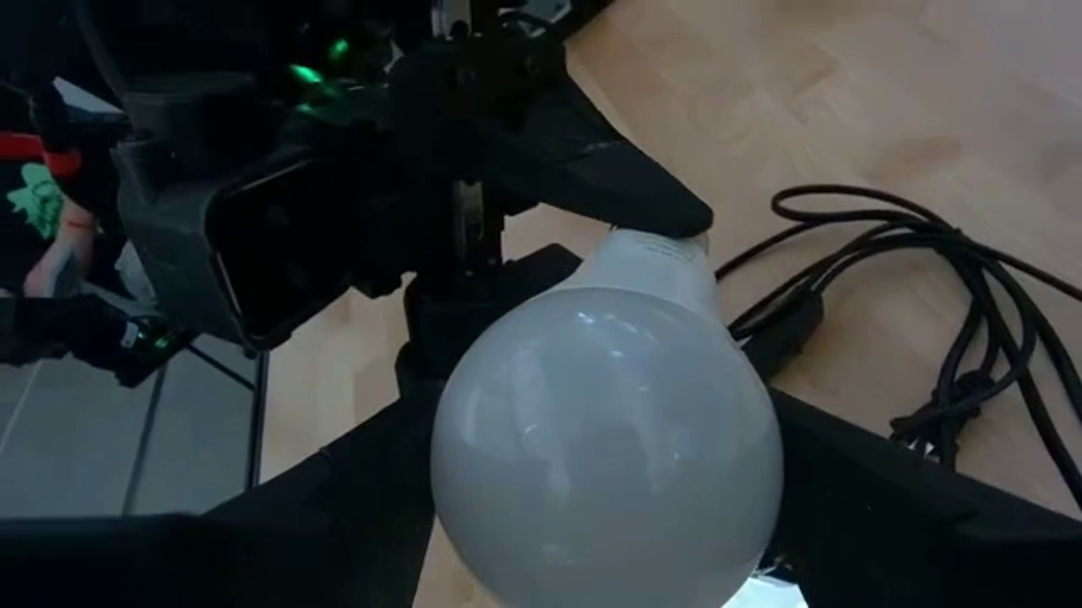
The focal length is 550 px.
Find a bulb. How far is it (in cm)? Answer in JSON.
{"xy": [606, 441], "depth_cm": 7.3}
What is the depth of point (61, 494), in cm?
176.2
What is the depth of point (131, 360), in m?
0.619
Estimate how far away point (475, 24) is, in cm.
14.6
